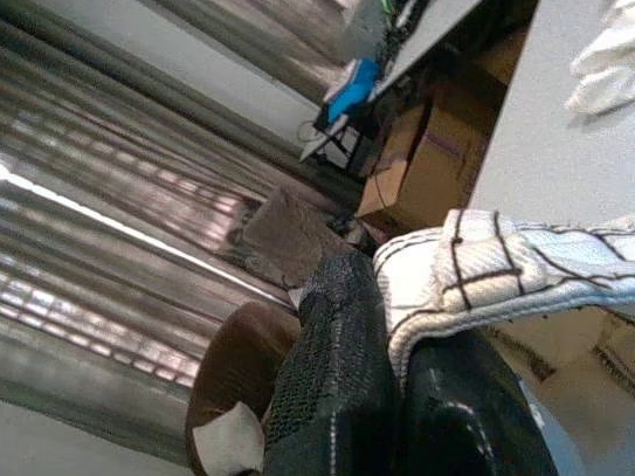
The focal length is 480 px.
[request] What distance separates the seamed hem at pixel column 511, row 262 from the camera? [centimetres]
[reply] Roughly 6.4 cm
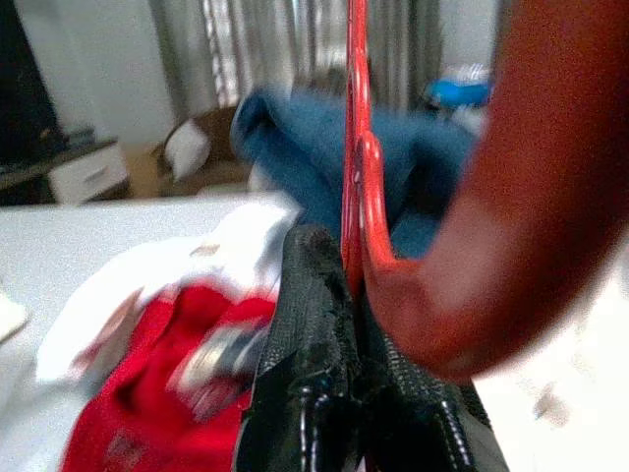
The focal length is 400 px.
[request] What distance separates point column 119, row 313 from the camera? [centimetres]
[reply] Roughly 29.3 cm
